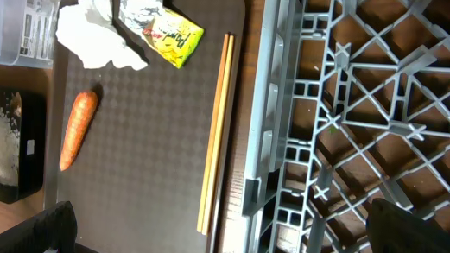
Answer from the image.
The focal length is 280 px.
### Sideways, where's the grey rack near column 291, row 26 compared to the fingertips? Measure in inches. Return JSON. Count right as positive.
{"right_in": 2.3}

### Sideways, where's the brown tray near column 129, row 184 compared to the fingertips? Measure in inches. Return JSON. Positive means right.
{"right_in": -5.2}

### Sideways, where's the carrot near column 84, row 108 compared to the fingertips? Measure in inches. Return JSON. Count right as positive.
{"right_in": -7.7}

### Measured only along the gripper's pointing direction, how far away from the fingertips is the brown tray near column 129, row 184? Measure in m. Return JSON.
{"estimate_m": 0.244}

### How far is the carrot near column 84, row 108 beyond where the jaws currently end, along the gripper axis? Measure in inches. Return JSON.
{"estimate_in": 11.3}

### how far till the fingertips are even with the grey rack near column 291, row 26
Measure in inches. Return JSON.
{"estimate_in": 7.6}

